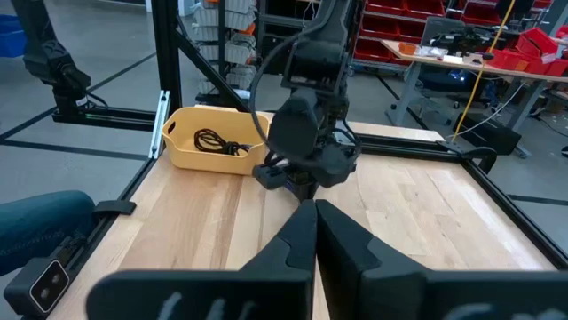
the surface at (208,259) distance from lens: 399 millimeters.
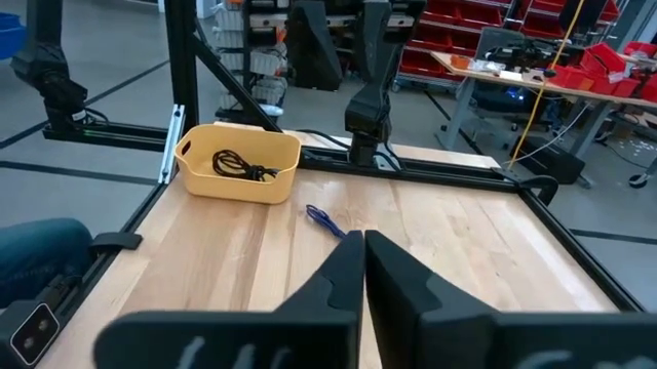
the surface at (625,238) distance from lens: 2098 millimeters.
